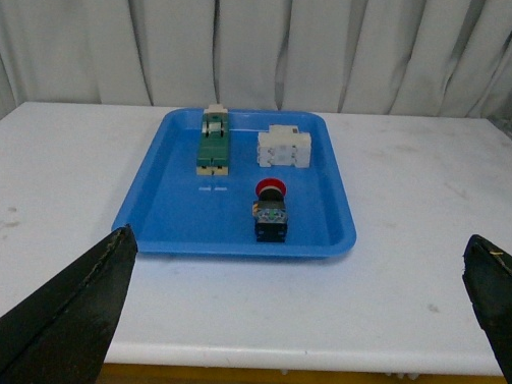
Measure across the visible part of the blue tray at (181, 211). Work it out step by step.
Real size ≈ 26.1 cm
Edges: (133, 180), (342, 185)
Apparent size = √((342 − 133)² + (185 − 180)²) = 209 px
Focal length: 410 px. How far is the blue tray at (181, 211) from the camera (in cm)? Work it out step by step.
Depth = focal length × real size ÷ apparent size = 410 × 26.1 ÷ 209 = 51.2 cm
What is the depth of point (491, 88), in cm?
70.9
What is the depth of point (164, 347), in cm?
35.1
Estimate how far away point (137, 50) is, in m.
0.700
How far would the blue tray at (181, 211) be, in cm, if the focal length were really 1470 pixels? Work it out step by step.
Depth = focal length × real size ÷ apparent size = 1470 × 26.1 ÷ 209 = 183.6 cm
